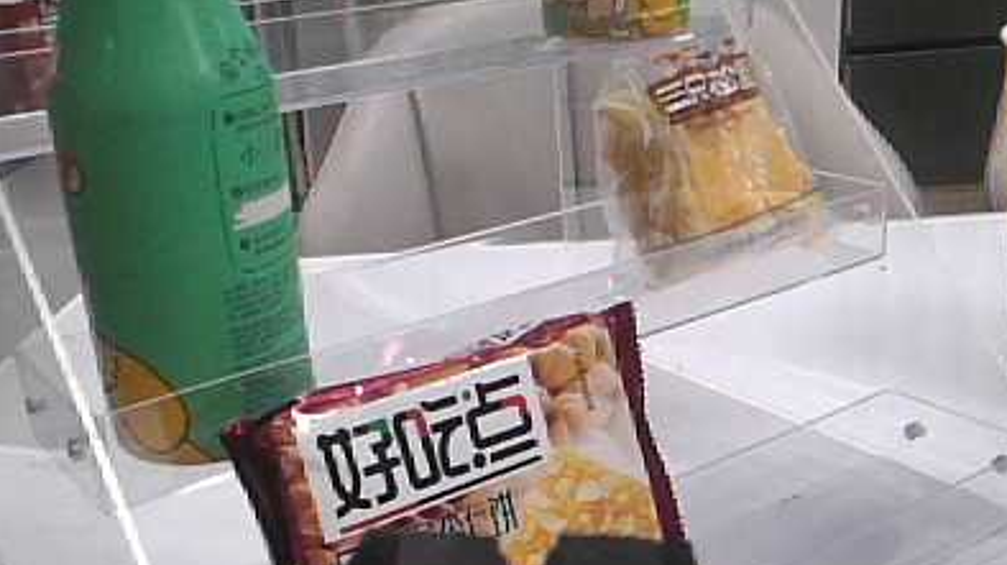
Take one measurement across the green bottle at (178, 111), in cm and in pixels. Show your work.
Physical size: about 6.4 cm
Edges: (53, 136), (276, 93)
Apparent size = sqrt((276 - 53)^2 + (136 - 93)^2) = 227 px
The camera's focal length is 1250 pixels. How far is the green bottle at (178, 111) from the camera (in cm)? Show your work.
Depth = focal length * physical size / apparent size = 1250 * 6.4 / 227 = 35.2 cm
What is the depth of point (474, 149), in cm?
107.6
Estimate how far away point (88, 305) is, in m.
0.391
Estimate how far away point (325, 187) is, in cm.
98.9
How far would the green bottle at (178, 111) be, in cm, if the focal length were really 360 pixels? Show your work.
Depth = focal length * physical size / apparent size = 360 * 6.4 / 227 = 10.1 cm
